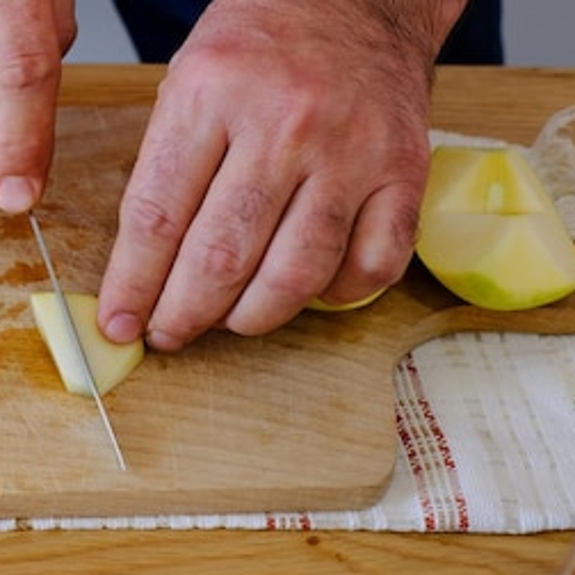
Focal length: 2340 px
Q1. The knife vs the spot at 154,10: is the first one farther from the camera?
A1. Nope

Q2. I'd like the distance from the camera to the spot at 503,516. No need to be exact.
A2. About 32 inches

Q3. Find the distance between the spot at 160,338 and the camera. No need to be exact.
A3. About 33 inches

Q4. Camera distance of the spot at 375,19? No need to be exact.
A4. About 32 inches

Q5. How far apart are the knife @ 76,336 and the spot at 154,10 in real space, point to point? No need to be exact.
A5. About 11 inches

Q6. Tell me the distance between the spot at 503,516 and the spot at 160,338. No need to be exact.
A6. About 5 inches

